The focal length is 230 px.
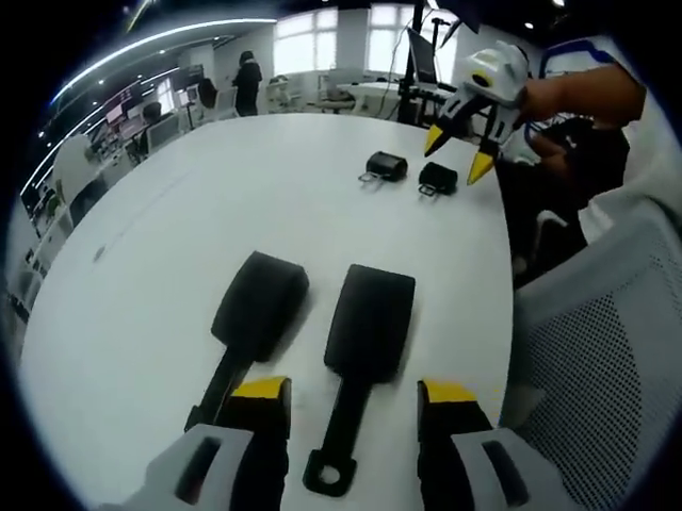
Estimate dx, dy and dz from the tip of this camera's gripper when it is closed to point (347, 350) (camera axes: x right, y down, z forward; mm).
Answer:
(-4, -8, 20)

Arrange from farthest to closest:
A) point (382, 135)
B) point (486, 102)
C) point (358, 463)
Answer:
point (382, 135)
point (486, 102)
point (358, 463)

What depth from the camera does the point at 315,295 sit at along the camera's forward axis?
0.178 metres

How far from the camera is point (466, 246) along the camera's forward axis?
224mm

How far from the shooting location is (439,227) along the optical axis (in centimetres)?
24.0

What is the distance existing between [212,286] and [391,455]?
7.70 inches

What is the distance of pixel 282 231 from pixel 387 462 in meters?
0.220

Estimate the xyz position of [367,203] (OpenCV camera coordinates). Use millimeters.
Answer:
(22, -79, 256)

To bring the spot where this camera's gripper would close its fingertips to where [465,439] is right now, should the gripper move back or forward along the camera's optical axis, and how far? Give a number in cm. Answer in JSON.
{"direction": "back", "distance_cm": 6.6}

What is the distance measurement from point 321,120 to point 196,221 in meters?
0.453

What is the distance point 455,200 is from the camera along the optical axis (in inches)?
10.99

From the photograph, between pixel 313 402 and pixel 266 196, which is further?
pixel 266 196

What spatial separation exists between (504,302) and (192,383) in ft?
0.920

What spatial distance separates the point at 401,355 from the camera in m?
0.137

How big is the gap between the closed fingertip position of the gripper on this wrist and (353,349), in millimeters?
22

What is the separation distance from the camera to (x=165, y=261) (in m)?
0.191

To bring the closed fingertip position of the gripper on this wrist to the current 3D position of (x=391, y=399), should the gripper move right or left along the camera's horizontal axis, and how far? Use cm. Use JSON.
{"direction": "right", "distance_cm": 2.5}

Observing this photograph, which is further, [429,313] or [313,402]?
[429,313]

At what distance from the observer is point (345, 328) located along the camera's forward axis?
14.3 cm

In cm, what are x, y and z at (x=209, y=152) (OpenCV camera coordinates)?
(-31.0, -26.4, 38.2)

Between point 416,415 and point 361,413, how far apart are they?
0.037 meters

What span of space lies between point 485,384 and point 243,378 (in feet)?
0.590

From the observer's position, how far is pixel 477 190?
312mm

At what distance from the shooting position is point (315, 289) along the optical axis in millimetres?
182

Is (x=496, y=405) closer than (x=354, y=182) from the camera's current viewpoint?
Yes

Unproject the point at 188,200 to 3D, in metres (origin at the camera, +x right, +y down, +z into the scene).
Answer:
(-0.239, -0.105, 0.262)

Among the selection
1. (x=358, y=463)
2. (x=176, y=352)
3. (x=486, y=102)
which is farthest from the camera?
(x=486, y=102)
